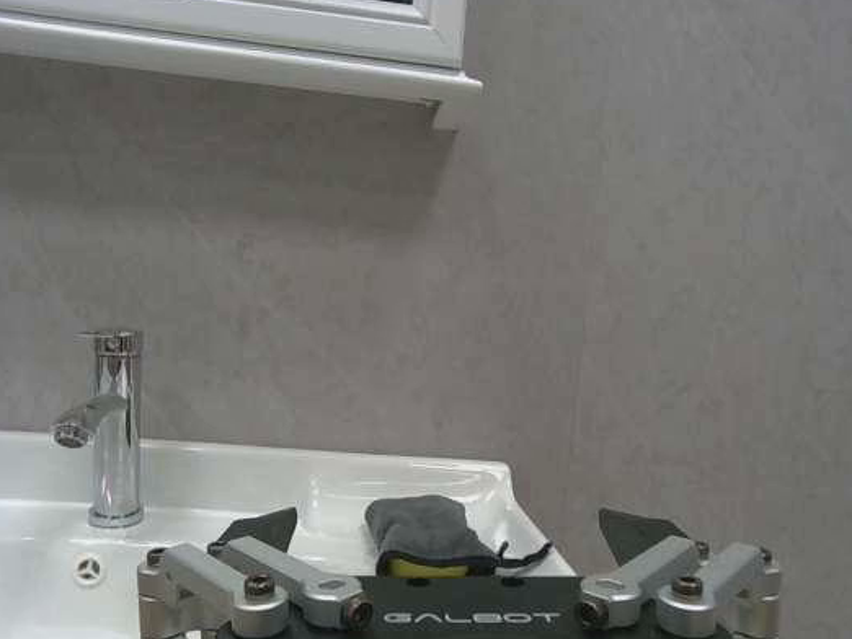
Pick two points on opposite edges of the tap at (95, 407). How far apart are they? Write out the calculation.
Physical size: about 19.1 cm
Endpoints: (95, 331), (97, 525)
Size in pixels = sqrt((97 - 95)^2 + (525 - 331)^2) = 194 px
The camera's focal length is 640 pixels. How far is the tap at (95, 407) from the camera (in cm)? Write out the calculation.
Distance from the camera = focal length * physical size / size in pixels = 640 * 19.1 / 194 = 63.0 cm
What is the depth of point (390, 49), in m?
0.576
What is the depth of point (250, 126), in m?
0.678
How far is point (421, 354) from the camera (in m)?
0.721
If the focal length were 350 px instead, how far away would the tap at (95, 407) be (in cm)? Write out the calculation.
Distance from the camera = focal length * physical size / size in pixels = 350 * 19.1 / 194 = 34.5 cm
